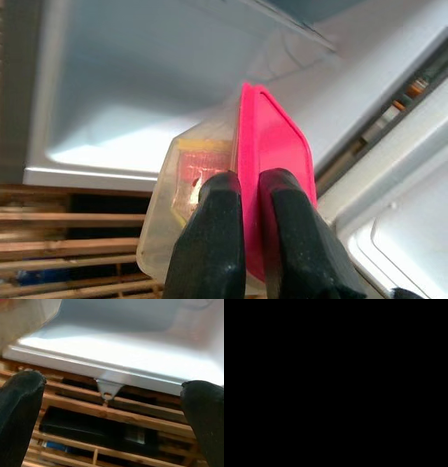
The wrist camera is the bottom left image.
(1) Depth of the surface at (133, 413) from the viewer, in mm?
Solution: Somewhere near 335 mm.
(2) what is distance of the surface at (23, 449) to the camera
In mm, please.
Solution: The depth is 77 mm.
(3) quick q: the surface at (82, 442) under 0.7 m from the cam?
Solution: Yep
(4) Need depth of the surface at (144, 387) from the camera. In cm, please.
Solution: 32.6 cm from the camera.
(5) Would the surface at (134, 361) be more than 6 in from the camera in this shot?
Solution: Yep
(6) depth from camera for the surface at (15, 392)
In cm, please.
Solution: About 7.1 cm.
